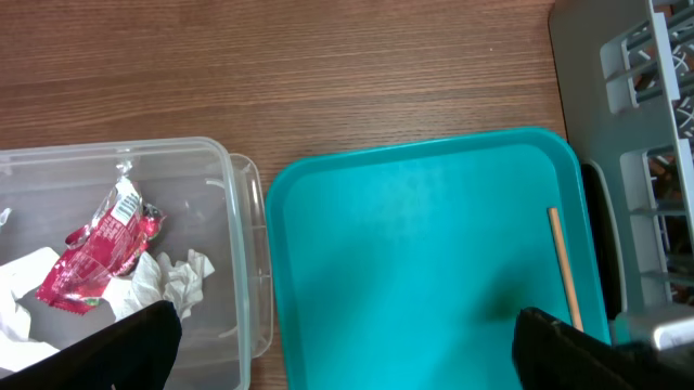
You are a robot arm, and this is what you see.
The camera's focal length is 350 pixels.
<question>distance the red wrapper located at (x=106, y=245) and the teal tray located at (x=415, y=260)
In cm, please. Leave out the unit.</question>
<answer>27.5</answer>
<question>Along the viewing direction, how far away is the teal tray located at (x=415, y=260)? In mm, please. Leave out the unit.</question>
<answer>340</answer>
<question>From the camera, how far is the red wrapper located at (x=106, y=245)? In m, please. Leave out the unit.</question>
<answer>0.297</answer>
